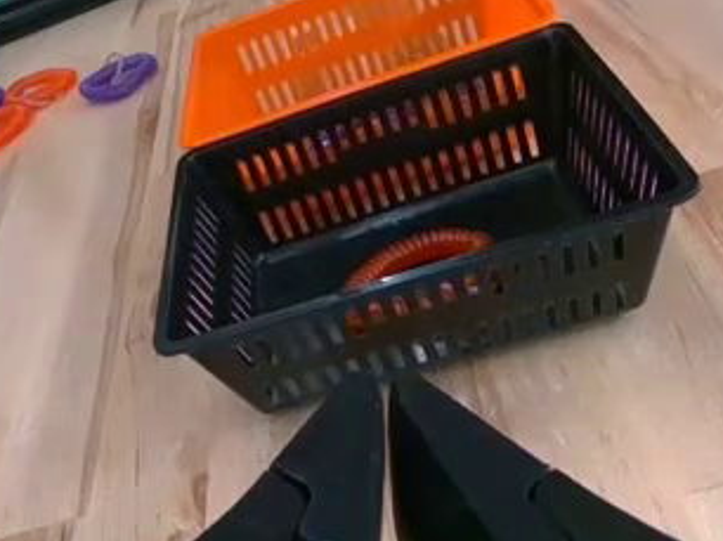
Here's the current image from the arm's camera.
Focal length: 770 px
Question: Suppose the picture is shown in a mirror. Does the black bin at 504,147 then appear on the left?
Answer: Yes

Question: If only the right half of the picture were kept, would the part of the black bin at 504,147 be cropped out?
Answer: No

